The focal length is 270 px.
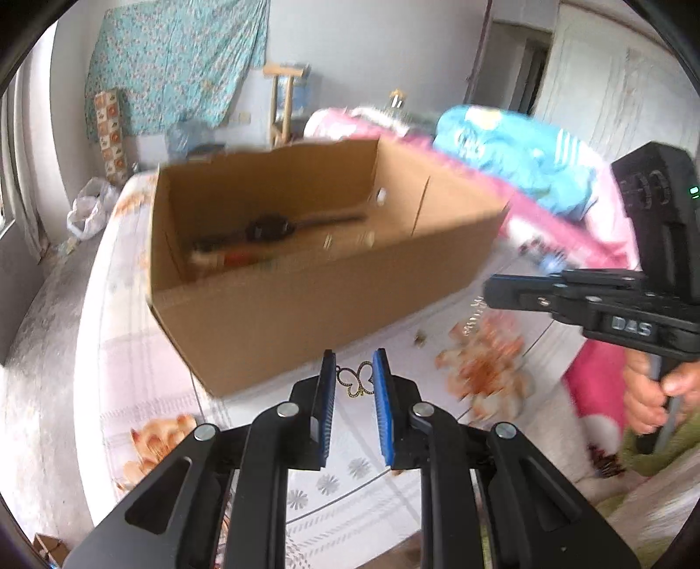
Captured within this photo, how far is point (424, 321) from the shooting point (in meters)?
0.258

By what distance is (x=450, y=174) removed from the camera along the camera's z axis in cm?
27.2

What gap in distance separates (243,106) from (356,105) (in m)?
0.962

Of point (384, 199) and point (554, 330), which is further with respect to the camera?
point (384, 199)

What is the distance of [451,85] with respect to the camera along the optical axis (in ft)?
6.758

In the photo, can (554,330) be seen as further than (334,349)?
Yes

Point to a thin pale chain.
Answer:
[474, 316]

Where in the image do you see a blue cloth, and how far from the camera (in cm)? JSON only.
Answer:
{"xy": [516, 153], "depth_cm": 54.7}

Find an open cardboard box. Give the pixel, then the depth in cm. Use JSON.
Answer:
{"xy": [306, 315], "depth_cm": 16.0}

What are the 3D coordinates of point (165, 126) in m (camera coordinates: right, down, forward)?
(-1.308, -1.192, 1.289)

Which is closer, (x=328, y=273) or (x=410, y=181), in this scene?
(x=328, y=273)

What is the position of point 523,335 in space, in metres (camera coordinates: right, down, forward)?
(0.196, 0.046, 0.255)

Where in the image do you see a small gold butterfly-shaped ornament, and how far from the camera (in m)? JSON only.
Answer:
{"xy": [355, 380], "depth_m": 0.206}

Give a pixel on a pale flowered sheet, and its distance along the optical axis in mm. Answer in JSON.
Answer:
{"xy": [481, 367], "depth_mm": 226}

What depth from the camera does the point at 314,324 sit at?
0.563 ft

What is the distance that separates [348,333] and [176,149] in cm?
192.2

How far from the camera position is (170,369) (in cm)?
18.4

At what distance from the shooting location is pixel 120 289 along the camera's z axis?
0.742 feet

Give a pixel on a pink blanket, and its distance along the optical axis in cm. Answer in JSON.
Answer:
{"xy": [565, 245], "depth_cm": 37.5}

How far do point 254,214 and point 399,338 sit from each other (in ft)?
0.761

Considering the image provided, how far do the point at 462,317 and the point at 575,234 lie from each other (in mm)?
482

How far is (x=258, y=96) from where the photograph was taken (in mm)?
1514

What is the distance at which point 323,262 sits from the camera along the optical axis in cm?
13.3
